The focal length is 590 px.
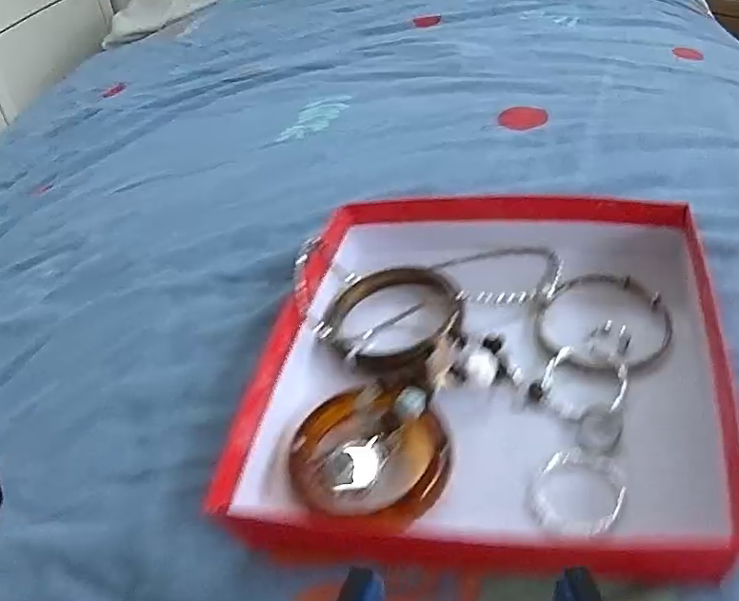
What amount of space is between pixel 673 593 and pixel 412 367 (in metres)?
0.16

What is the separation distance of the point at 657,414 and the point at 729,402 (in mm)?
45

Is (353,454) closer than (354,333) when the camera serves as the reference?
Yes

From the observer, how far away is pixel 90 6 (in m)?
1.75

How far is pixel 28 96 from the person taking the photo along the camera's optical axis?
4.997ft

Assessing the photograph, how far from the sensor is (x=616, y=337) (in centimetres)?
27.3

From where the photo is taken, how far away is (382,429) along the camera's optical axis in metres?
0.26

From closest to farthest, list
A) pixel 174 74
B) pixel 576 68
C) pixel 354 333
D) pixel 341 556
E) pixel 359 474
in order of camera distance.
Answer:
1. pixel 341 556
2. pixel 359 474
3. pixel 354 333
4. pixel 576 68
5. pixel 174 74

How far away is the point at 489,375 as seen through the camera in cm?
27.3

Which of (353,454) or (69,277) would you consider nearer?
(353,454)

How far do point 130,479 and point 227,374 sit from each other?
76 millimetres

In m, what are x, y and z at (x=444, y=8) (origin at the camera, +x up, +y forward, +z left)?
(0.459, 0.824, -0.094)

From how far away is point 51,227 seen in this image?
0.54 m

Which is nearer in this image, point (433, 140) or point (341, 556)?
point (341, 556)

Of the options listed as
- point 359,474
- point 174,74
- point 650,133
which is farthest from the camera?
point 174,74

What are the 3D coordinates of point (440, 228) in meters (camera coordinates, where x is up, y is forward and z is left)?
(0.044, 0.346, -0.041)

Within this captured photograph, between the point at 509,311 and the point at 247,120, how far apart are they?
412mm

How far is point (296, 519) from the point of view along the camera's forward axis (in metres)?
0.21

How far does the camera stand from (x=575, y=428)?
0.24 meters

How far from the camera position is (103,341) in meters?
0.37

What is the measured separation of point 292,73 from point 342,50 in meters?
0.08

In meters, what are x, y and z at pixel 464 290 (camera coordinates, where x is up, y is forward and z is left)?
(0.006, 0.326, -0.052)
